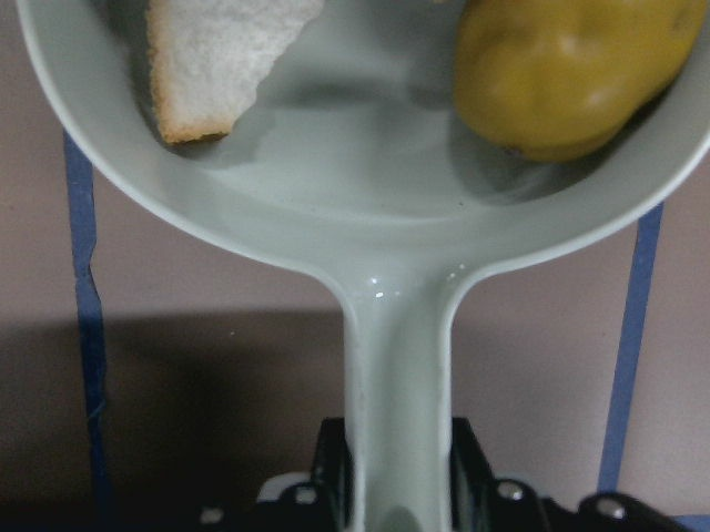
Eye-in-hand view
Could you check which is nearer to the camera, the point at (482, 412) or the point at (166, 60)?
the point at (166, 60)
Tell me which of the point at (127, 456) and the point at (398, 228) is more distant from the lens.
the point at (127, 456)
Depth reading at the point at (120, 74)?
about 17.0 cm
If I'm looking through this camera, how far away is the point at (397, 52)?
about 18.6 cm
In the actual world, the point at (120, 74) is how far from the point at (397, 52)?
about 9.5 cm
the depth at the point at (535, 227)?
about 16.0 cm
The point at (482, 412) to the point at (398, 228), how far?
about 10.8 cm
